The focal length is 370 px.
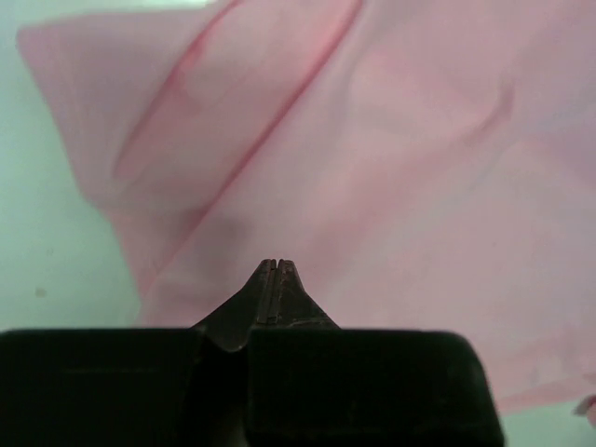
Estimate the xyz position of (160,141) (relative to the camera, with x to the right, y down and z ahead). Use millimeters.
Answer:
(-68, -45, 191)

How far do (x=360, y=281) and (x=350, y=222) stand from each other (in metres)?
0.05

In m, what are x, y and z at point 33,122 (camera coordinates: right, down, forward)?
(-0.126, -0.051, 0.178)

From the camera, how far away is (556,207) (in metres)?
0.25

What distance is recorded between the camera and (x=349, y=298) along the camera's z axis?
255 millimetres

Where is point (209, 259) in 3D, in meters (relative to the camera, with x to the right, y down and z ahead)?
(-0.050, 0.020, 0.225)

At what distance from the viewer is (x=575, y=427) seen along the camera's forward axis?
1.235 ft

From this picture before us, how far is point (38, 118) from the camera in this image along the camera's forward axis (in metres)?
0.18

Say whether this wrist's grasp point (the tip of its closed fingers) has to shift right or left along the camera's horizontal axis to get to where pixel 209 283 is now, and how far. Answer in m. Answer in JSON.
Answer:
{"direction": "left", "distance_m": 0.047}

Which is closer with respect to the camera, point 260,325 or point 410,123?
point 260,325

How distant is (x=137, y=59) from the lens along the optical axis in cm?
17.4

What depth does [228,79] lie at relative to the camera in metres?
0.18

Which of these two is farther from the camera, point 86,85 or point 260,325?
point 86,85

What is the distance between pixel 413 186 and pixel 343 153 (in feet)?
0.17

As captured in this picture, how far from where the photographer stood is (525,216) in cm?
24.7

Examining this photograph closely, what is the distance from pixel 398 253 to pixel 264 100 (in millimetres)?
131

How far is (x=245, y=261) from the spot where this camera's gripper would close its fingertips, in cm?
8.3

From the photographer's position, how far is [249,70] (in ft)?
0.60

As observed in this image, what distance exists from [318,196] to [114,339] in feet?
0.62

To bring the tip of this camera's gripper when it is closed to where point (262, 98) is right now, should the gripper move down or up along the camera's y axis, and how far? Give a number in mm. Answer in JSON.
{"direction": "up", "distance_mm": 84}

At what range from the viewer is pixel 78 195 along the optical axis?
7.70 inches

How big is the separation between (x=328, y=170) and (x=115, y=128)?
116 mm

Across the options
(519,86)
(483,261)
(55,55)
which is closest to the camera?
(55,55)

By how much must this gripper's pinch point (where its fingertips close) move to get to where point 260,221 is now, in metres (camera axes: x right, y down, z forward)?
(-0.013, -0.020, 0.070)

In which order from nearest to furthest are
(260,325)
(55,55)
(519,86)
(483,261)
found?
(260,325)
(55,55)
(519,86)
(483,261)

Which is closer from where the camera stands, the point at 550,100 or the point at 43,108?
the point at 43,108

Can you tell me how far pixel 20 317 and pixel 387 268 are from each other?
23.4 cm
